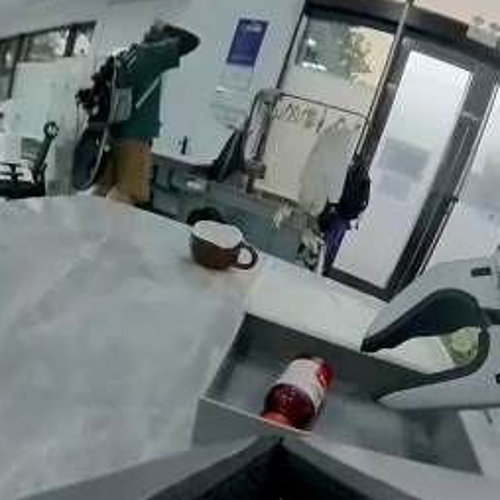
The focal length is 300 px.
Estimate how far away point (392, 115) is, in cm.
233.6
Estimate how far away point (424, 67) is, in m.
2.106
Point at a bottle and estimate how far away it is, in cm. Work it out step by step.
Location: (294, 400)
Edges: (276, 382), (322, 400)
Apparent size = sqrt((322 - 276)**2 + (400 - 382)**2) = 49 px
True size ~ 4.2 cm
Depth = focal length * true size / apparent size = 300 * 4.2 / 49 = 25.7 cm
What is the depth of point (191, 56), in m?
2.332
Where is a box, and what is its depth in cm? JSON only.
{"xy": [434, 437], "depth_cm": 27.7}
